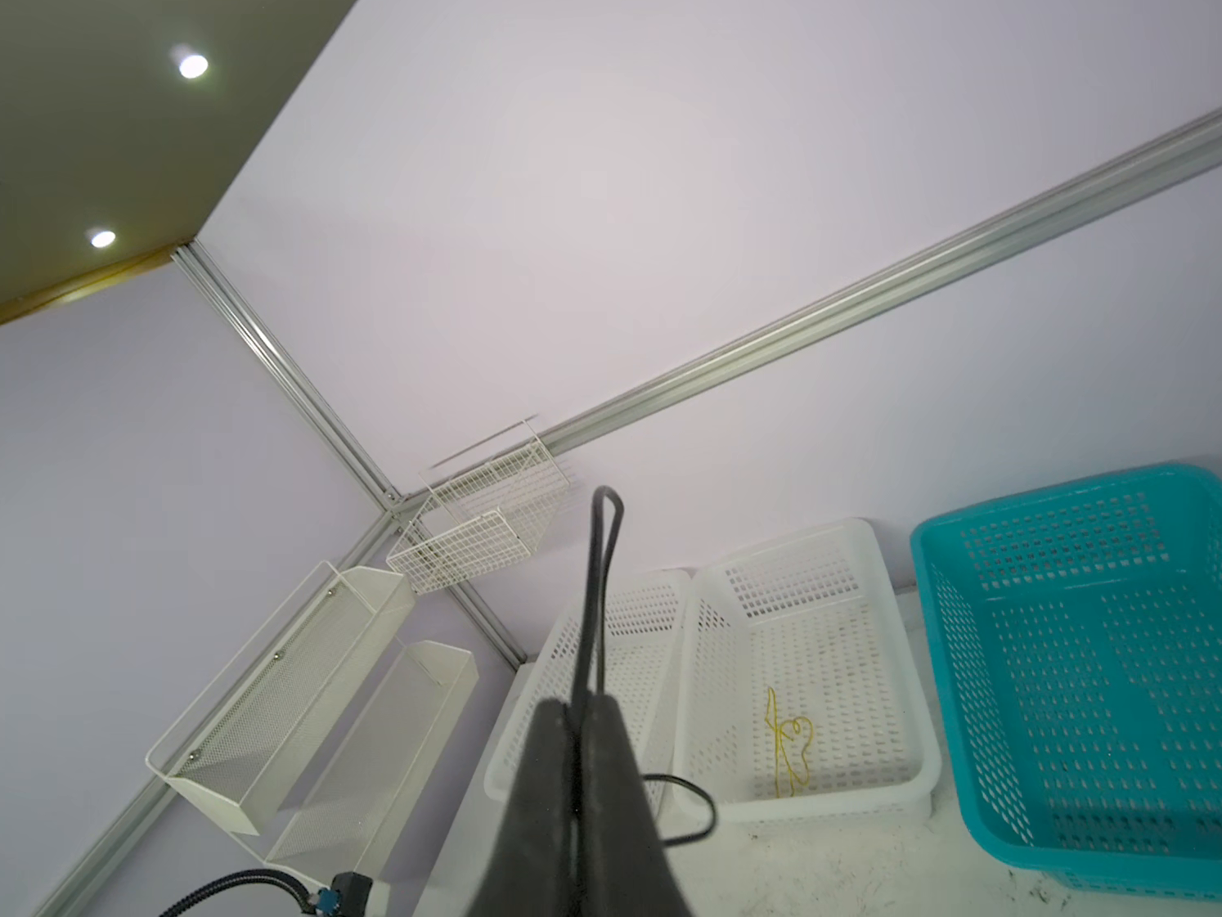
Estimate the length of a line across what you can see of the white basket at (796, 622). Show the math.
Real size ≈ 35.0 cm
Edges: (748, 549), (823, 821)
Size in pixels = √((823 − 748)² + (821 − 549)²) = 282 px
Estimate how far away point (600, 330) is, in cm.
72.9
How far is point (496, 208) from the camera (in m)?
0.691
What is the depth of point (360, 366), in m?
0.913
